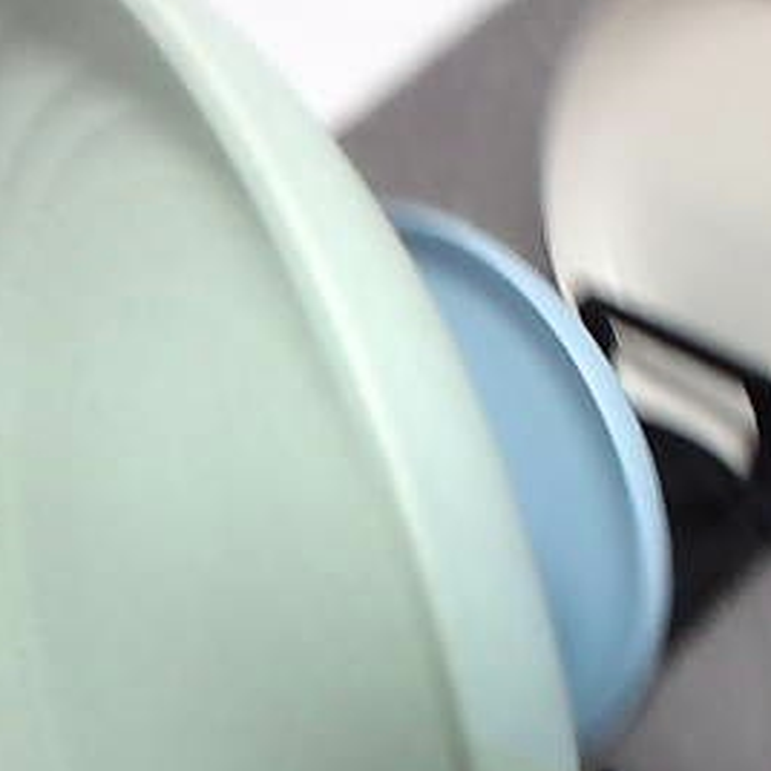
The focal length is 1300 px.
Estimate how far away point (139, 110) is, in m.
0.16
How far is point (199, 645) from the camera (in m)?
0.18
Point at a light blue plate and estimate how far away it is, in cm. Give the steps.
Pixel: (579, 464)
Edges: (483, 233), (646, 688)
Size in the image = √((646 − 483)² + (688 − 233)²) = 483 px
Real size ≈ 14.9 cm
Depth = focal length × real size / size in the image = 1300 × 14.9 / 483 = 40.1 cm
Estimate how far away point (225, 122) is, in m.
0.10
